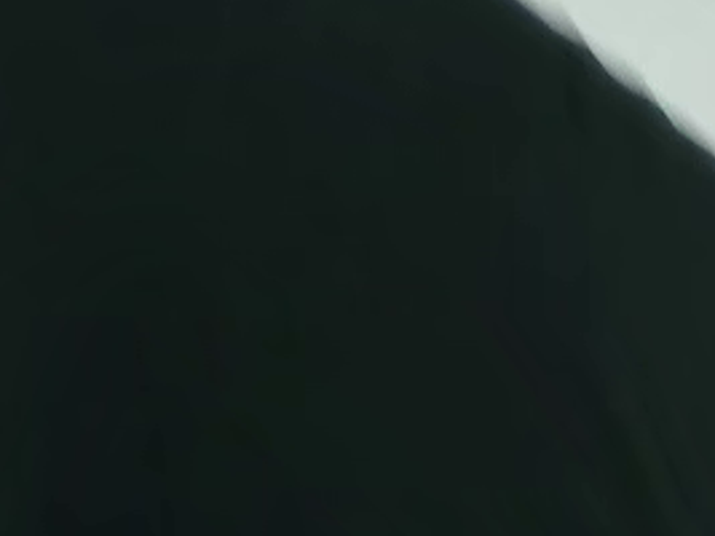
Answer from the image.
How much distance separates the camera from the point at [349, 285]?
37.1 centimetres
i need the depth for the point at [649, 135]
55.4 centimetres
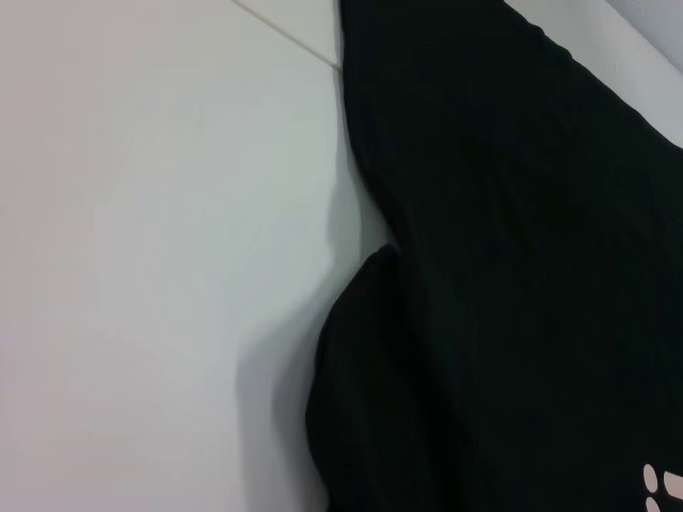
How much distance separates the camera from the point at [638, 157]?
59.9 centimetres
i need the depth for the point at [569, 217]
43.9 centimetres
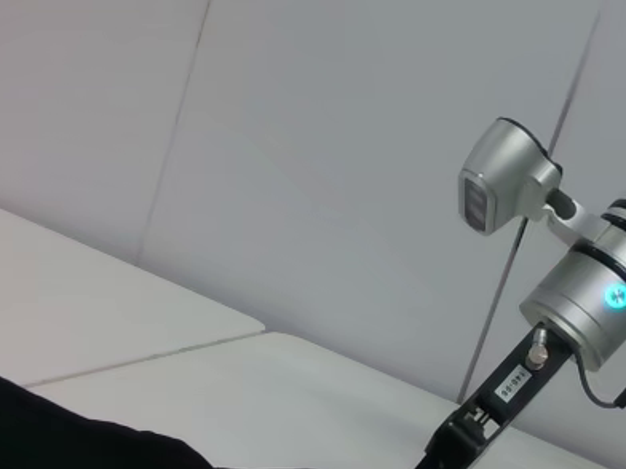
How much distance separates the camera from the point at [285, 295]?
91.1 centimetres
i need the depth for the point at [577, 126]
80.2 centimetres
